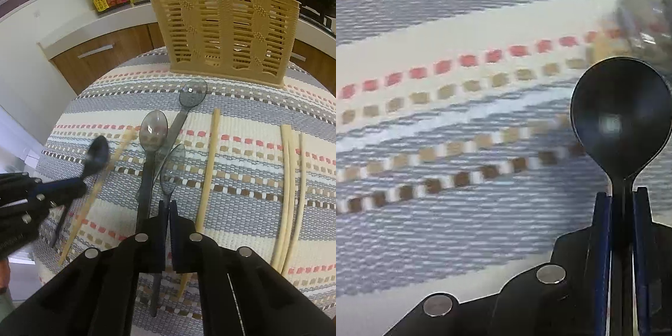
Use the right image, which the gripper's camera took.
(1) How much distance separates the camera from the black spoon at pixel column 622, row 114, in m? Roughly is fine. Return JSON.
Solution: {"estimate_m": 0.13}
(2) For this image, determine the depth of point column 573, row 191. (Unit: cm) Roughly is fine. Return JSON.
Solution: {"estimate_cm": 15}
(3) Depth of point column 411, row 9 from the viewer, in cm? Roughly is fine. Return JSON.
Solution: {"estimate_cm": 19}
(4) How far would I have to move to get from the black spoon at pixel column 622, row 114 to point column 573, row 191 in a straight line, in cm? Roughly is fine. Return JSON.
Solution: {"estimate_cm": 4}
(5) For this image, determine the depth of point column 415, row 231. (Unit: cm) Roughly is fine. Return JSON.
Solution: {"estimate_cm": 15}
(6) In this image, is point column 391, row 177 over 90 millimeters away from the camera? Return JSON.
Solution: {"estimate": true}
